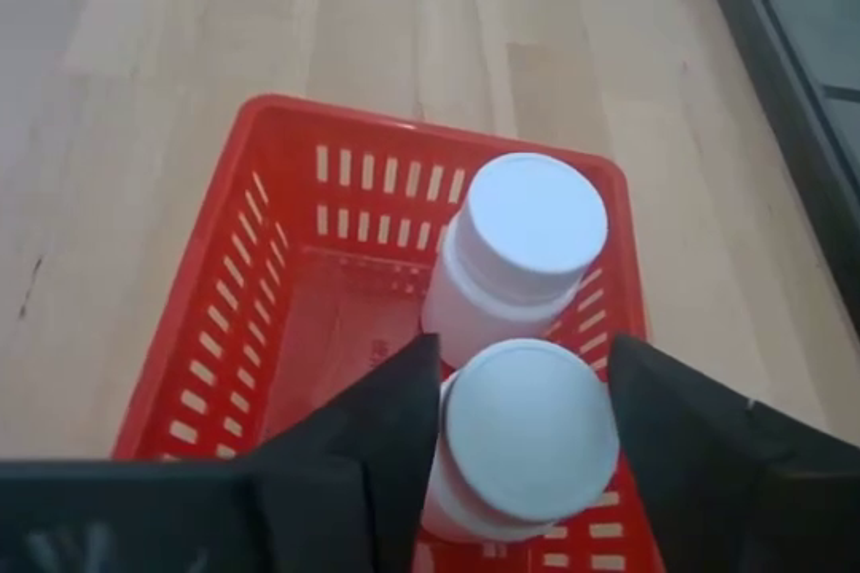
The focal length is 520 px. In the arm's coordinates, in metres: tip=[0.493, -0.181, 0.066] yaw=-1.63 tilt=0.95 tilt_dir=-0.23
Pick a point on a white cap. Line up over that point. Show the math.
White cap: at (472, 417)
Going straight down, the gripper lands at: (523, 373)
Gap right in the image ≈ -0.011 m
Gap up in the image ≈ -0.011 m
Image right, in the arm's axes = (cos(yaw), sin(yaw)) = (cos(-1.63), sin(-1.63)) = (-0.059, -0.998)
Image up, in the arm's axes = (-sin(yaw), cos(yaw)) = (0.998, -0.059)
Move = gap right × image right + gap up × image up = -0.011 × (-0.059, -0.998) + (-0.011) × (0.998, -0.059) = (-0.010, 0.012) m
New position = tip + move = (0.493, -0.181) + (-0.010, 0.012) = (0.483, -0.169) m
Distance to move = √((-0.010)² + 0.012²) = 0.016 m
Lined up already (within 0.02 m)? 0.016 < 0.02, so yes
